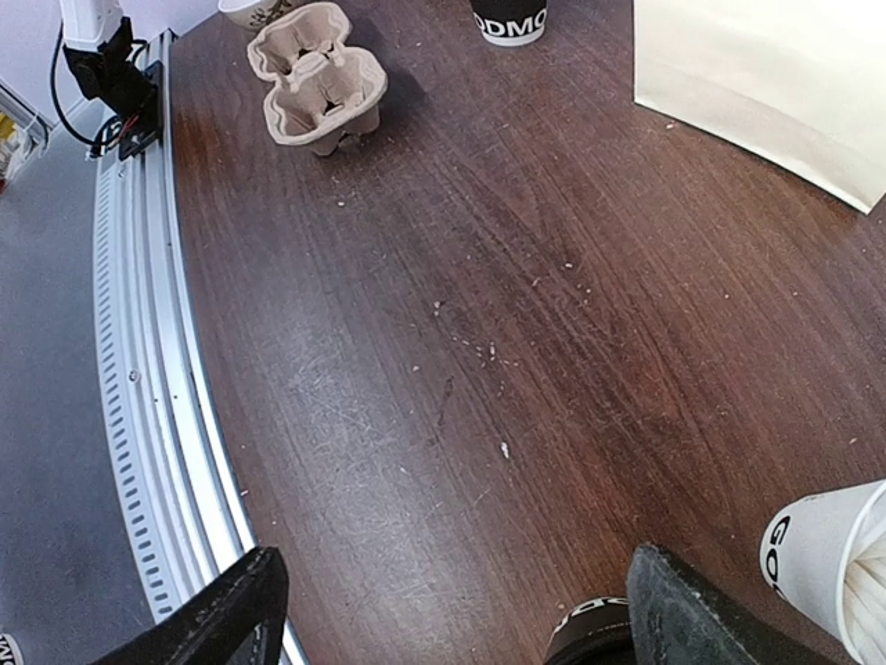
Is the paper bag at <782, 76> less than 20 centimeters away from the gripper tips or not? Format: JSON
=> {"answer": false}
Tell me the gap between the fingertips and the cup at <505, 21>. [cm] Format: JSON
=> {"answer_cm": 41.5}
